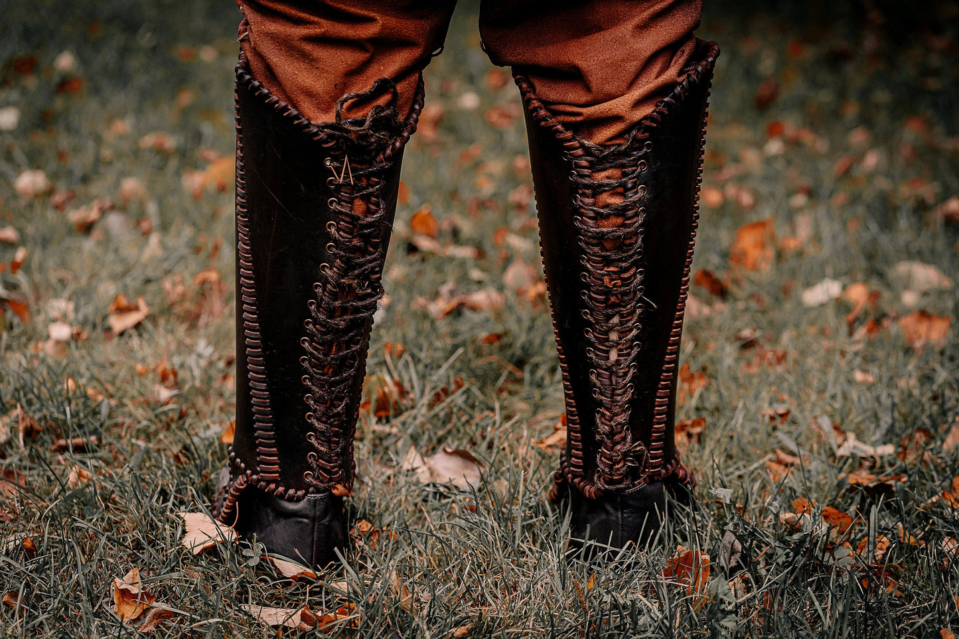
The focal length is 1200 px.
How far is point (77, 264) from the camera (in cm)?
146.9
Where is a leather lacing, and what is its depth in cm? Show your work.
Pixel: (333, 287)
Edge pixels: (291, 498), (356, 95)
Apparent size = √((356 − 291)² + (498 − 95)²) = 408 px
Real size ≈ 32.2 cm
Depth = focal length × real size / apparent size = 1200 × 32.2 / 408 = 94.7 cm
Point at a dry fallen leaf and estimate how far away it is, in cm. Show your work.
Pixel: (444, 467)
Edge pixels: (401, 462), (482, 470)
Apparent size = √((482 − 401)² + (470 − 462)²) = 81 px
Real size ≈ 7.8 cm
Depth = focal length × real size / apparent size = 1200 × 7.8 / 81 = 115.6 cm
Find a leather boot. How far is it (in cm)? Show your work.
Pixel: (306, 309)
Edge pixels: (283, 555), (348, 94)
Apparent size = √((348 − 283)² + (555 − 94)²) = 466 px
Real size ≈ 36.9 cm
Depth = focal length × real size / apparent size = 1200 × 36.9 / 466 = 95.0 cm
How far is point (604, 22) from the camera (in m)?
0.90
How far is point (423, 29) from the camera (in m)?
0.91
